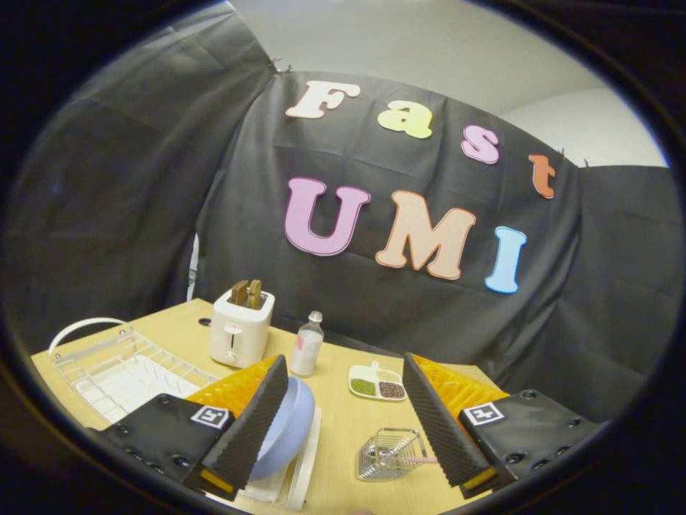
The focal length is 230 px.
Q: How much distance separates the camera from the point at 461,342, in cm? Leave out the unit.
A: 76.8
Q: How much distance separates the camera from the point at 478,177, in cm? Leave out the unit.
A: 77.7
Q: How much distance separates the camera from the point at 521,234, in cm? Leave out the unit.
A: 75.2
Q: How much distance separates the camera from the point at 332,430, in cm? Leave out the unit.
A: 31.8
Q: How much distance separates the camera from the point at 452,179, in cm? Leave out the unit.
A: 78.6
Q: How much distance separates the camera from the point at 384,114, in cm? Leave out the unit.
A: 81.0
